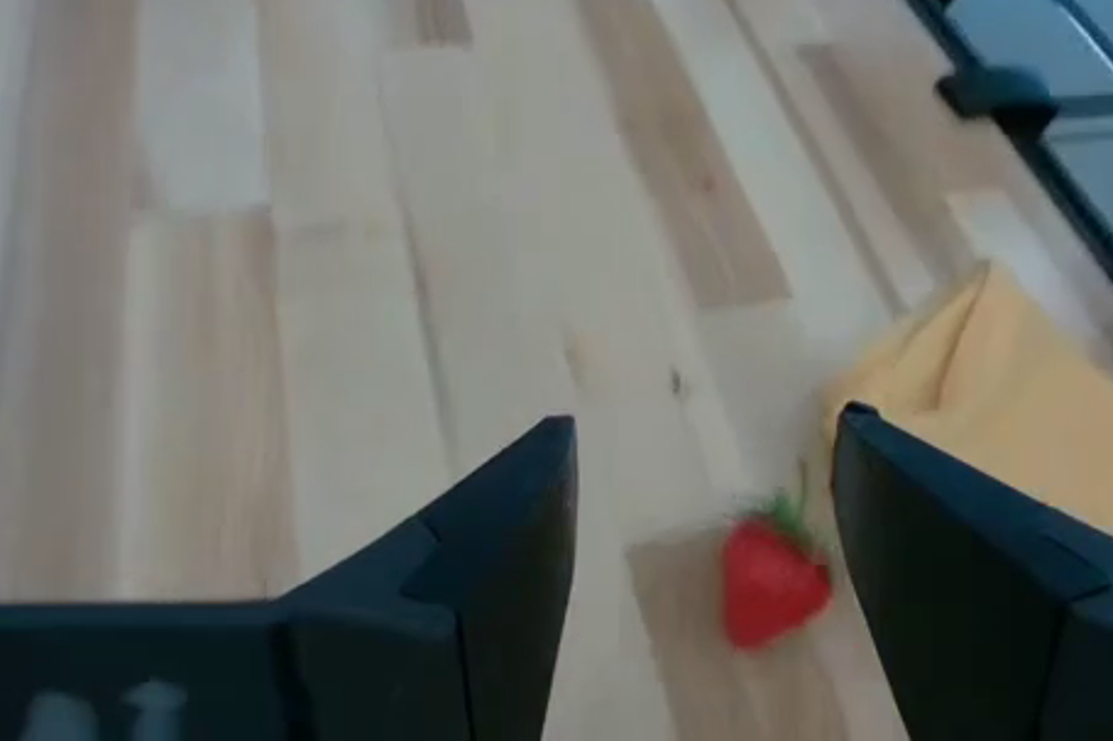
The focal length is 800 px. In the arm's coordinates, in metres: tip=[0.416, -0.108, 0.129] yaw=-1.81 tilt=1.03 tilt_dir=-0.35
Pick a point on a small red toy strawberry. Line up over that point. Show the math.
Small red toy strawberry: at (774, 558)
Going straight down, the gripper lands at: (584, 683)
Gap right in the image: about 0.045 m
Gap up in the image: about 0.025 m
Image right, in the arm's axes = (cos(yaw), sin(yaw)) = (cos(-1.81), sin(-1.81)) = (-0.237, -0.972)
Image up, in the arm's axes = (-sin(yaw), cos(yaw)) = (0.972, -0.237)
Move = gap right * image right + gap up * image up = 0.045 * (-0.237, -0.972) + 0.025 * (0.972, -0.237) = (0.014, -0.050) m
Target = tip + move = (0.416, -0.108) + (0.014, -0.050) = (0.430, -0.158) m
Distance to move = sqrt(0.014^2 + (-0.050)^2) = 0.052 m
Lined up to begin with (within 0.02 m)? 0.052 >= 0.02, so no
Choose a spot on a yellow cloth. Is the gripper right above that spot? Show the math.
Yellow cloth: at (974, 375)
Going straight down, the gripper lands at: (584, 683)
Gap right in the image: about 0.119 m
Gap up in the image: about 0.089 m
Image right, in the arm's axes = (cos(yaw), sin(yaw)) = (cos(-1.81), sin(-1.81)) = (-0.237, -0.972)
Image up, in the arm's axes = (-sin(yaw), cos(yaw)) = (0.972, -0.237)
Move = gap right * image right + gap up * image up = 0.119 * (-0.237, -0.972) + 0.089 * (0.972, -0.237) = (0.058, -0.137) m
Target = tip + move = (0.416, -0.108) + (0.058, -0.137) = (0.474, -0.245) m
Distance to move = sqrt(0.058^2 + (-0.137)^2) = 0.149 m
Lined up (within 0.02 m)? 0.149 >= 0.02, so no
